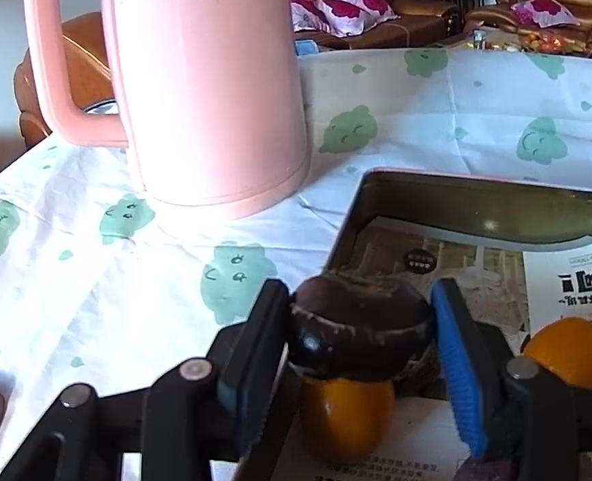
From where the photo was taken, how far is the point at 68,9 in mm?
1752

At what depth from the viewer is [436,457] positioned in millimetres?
140

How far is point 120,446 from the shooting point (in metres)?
0.074

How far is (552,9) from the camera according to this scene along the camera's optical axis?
8.101ft

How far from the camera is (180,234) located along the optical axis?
273mm

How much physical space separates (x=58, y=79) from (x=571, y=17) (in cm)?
360.1

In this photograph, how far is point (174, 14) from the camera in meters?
0.205

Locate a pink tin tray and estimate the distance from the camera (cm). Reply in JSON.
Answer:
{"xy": [480, 196], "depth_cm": 21.4}

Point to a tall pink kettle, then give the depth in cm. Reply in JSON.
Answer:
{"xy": [209, 39], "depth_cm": 21.8}

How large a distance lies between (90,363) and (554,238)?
268 mm

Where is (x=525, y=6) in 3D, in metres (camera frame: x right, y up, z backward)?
(1.826, 1.881, -2.601)

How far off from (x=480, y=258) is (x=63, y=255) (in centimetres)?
27.2

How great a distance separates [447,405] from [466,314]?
0.082 metres

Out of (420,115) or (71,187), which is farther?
(420,115)

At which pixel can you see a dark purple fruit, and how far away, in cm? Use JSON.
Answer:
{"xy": [358, 325], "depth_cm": 10.0}

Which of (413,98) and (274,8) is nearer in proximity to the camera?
(274,8)

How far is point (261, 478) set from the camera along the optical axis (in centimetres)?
12.9

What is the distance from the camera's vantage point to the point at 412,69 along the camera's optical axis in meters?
0.360

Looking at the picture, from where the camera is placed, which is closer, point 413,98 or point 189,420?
point 189,420

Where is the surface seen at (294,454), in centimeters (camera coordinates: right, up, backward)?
(-0.3, -8.5, -14.9)
